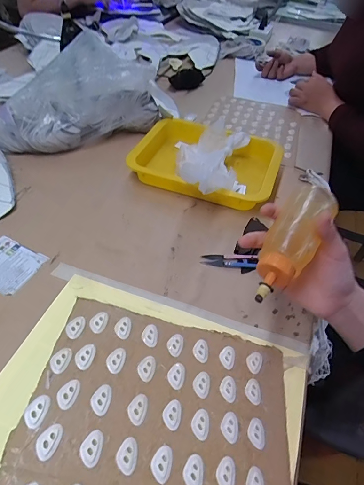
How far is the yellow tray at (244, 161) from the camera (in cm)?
59.5
